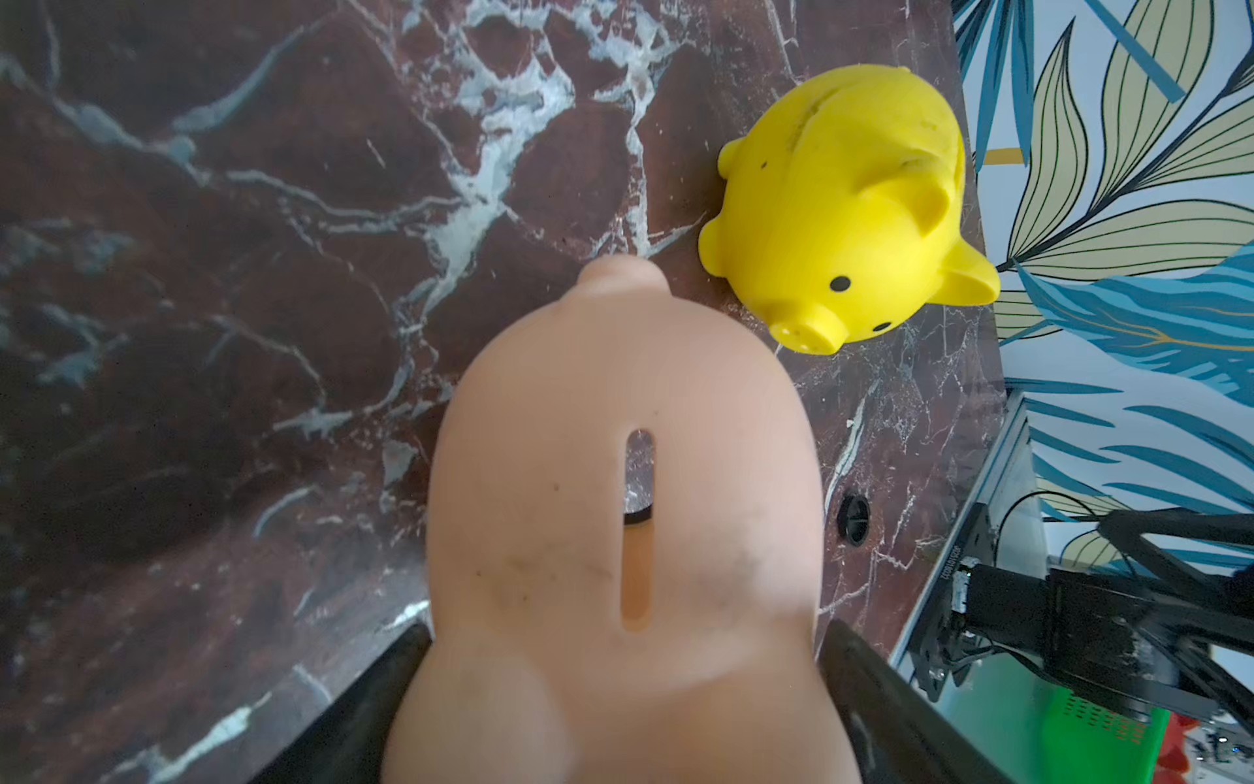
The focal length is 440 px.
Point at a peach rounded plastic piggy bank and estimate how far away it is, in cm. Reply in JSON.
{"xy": [725, 578], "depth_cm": 7.7}
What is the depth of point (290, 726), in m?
0.131
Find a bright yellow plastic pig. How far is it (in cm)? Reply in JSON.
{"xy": [833, 243], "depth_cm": 17.0}
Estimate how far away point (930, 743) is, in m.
0.063
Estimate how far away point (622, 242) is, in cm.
20.2
